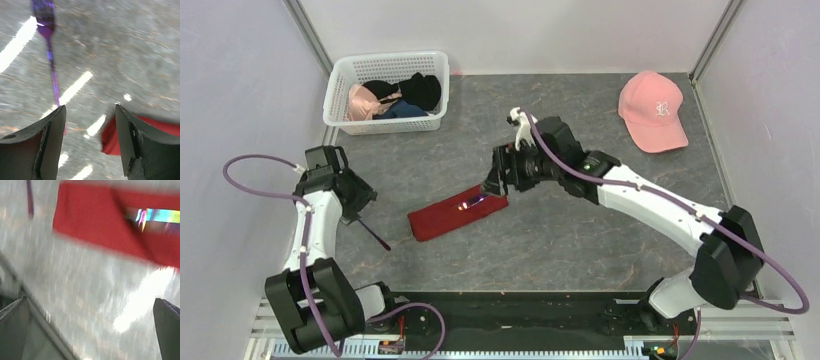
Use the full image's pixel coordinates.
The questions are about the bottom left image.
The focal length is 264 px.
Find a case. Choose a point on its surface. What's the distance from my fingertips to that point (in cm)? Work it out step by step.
Where the fingertips would meet: pixel (91, 305), depth ≈ 14.9 cm
Case: pixel (102, 221), depth ≈ 34.1 cm
Forward = object depth - fingertip depth = 34.1 - 14.9 = 19.2 cm
Right of the fingertips ≈ 1.3 cm
Down from the fingertips ≈ -8.2 cm
Total distance = sqrt(forward^2 + right^2 + down^2) = sqrt(19.2^2 + 1.3^2 + (-8.2)^2) = 20.9 cm
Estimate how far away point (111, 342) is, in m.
0.362
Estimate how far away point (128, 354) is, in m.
0.348
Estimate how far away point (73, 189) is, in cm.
37.2
